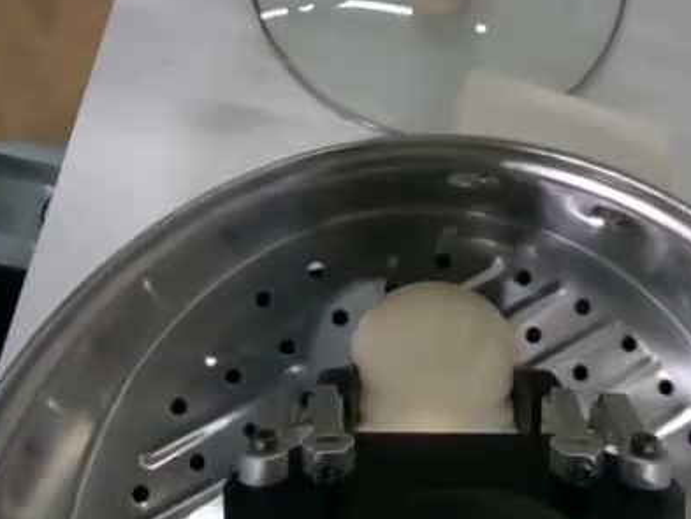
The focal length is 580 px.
<question>Give me the range from the camera to point (x=227, y=307).</question>
<answer>Roughly 236mm</answer>
<question>140mm — is the baozi seen at (x=436, y=359) closer than that to the camera?</question>
<answer>No</answer>
<question>Need to know the nearer one: point (x=181, y=509) or point (x=452, y=4).</question>
<answer>Point (x=181, y=509)</answer>
<question>Depth of point (x=178, y=377) minus depth of point (x=463, y=516)?</question>
<answer>Roughly 106mm</answer>
<question>please estimate depth for point (x=665, y=437)</question>
<answer>Roughly 224mm</answer>
<question>What's the z-distance of point (x=145, y=491) from the camera?</question>
<answer>Roughly 239mm</answer>
<question>Q: distance between the baozi seen at (x=436, y=359) and point (x=452, y=4)?</question>
<answer>Roughly 296mm</answer>
